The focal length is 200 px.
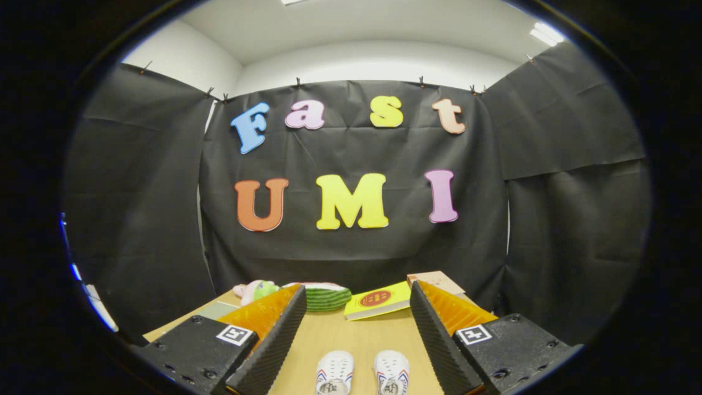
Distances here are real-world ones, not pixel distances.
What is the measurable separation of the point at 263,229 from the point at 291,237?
16.3 centimetres

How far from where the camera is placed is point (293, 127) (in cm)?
99.9

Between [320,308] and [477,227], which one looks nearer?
[320,308]

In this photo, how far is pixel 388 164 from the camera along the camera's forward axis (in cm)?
96.9

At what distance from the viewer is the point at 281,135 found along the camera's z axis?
0.996 metres

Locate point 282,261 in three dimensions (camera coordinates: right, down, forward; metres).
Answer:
(-0.355, 0.370, 0.931)

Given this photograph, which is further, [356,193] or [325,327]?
[356,193]

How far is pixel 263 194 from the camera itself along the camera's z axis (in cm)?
97.3

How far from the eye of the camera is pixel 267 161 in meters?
0.985

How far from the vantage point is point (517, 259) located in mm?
769

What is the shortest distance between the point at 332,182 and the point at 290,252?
1.502 ft

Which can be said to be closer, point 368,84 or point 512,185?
point 512,185

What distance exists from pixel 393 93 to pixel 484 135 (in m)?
0.614

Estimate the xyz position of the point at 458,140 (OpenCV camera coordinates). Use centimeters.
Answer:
(58.8, -37.0, 94.9)

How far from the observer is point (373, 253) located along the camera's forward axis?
92.7cm

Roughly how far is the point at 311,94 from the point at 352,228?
0.909 m

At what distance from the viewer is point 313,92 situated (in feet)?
3.345

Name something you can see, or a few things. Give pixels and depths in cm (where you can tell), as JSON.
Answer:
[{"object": "wooden table", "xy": [353, 339], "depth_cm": 48.9}, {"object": "yellow book", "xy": [378, 300], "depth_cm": 65.8}, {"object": "square black-and-white marker", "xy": [234, 334]}, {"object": "watermelon plush", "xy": [325, 297], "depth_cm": 65.6}]
